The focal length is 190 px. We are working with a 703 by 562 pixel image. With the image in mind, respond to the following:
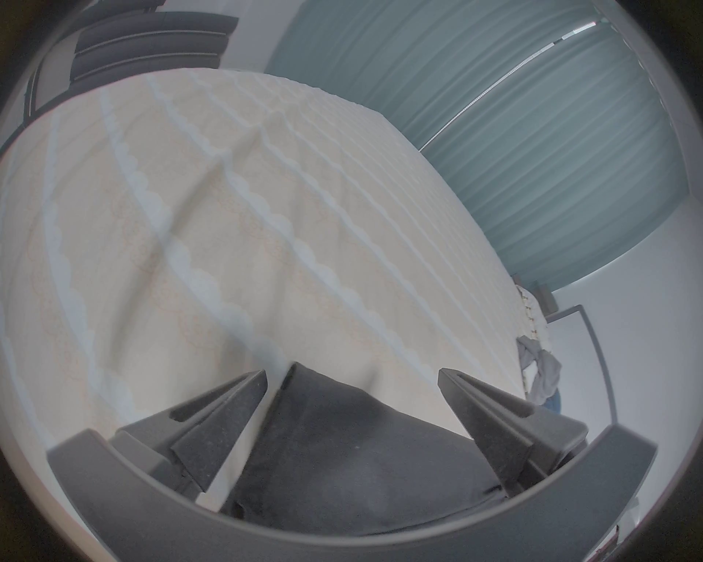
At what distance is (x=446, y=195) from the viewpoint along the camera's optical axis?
70.0cm

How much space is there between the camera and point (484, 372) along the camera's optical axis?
26.2 cm

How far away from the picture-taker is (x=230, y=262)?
0.111m

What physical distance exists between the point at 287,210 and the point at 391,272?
0.126m

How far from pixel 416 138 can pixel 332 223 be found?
4.825 feet

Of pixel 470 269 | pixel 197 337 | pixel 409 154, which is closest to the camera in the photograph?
pixel 197 337

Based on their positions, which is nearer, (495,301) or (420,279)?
(420,279)

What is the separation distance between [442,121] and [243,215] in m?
1.569

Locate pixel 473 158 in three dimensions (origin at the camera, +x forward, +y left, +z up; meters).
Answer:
(1.071, -0.886, 0.879)

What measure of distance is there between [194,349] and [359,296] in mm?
127

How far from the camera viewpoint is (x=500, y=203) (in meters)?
1.160

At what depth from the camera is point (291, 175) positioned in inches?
7.12

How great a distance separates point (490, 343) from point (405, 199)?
1.111 feet

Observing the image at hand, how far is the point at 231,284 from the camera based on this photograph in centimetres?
10.7

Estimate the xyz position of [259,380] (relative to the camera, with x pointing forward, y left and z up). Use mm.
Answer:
(81, 45, -49)

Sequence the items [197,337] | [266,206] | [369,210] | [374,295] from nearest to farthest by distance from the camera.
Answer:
[197,337] → [266,206] → [374,295] → [369,210]

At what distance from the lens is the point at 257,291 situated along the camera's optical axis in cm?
11.5

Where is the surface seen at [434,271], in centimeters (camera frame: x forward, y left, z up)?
(28.4, -13.3, 1.5)

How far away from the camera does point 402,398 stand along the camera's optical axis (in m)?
0.147

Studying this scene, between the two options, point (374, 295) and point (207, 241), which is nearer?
point (207, 241)

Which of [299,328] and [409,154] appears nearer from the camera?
[299,328]

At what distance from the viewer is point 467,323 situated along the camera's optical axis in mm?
286

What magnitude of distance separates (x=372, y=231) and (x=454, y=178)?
142.7 cm
